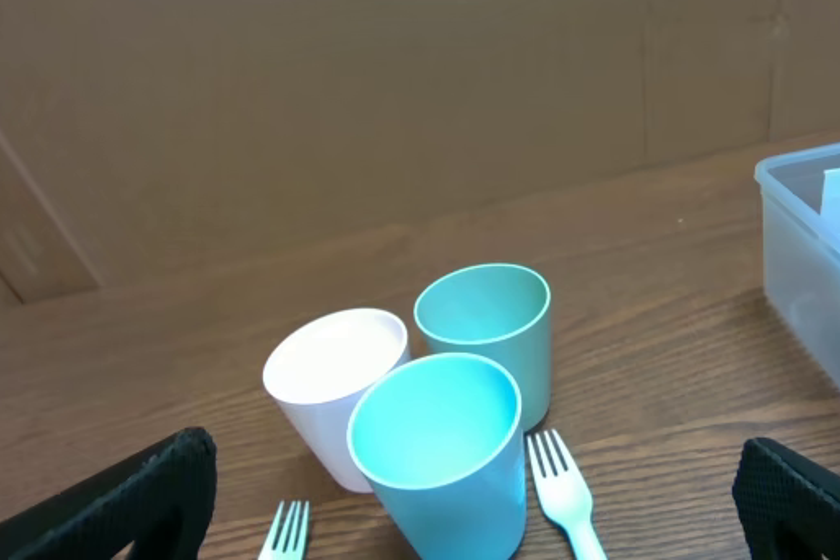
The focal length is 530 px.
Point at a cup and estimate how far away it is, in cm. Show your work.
Position in the image: (332, 358)
Endpoints: (311, 450), (352, 309)
Apparent span = sqrt((352 - 311)^2 + (450 - 309)^2) = 147 px
Real span: about 7.8 cm
Distance from the camera = focal length * real span / apparent span = 530 * 7.8 / 147 = 28.1 cm
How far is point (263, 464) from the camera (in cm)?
33.2
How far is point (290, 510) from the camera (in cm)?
29.7
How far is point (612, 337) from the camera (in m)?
0.37
